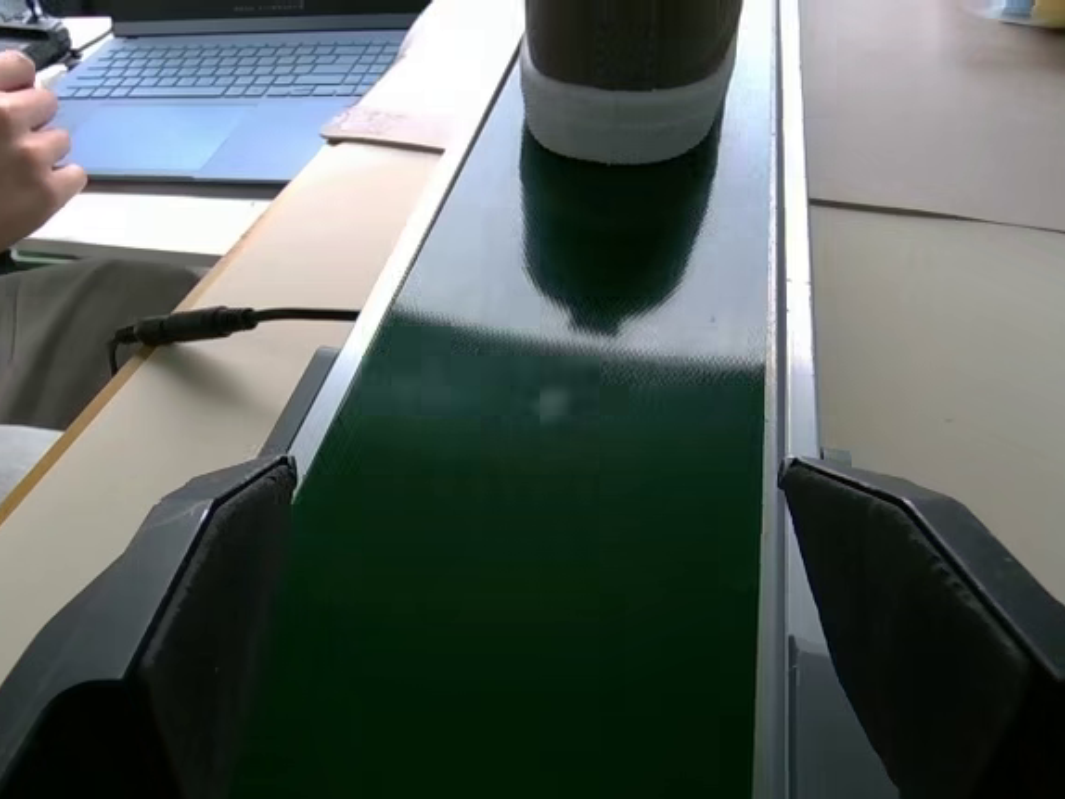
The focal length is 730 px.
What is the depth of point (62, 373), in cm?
47.6
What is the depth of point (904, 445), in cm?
20.5
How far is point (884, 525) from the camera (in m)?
0.08
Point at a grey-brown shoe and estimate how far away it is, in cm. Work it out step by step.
Location: (626, 78)
Edges: (524, 82), (728, 82)
Size in the image = 728 − 524 = 204 px
Real size ≈ 5.7 cm
Distance from the camera = focal length × real size / size in the image = 730 × 5.7 / 204 = 20.4 cm
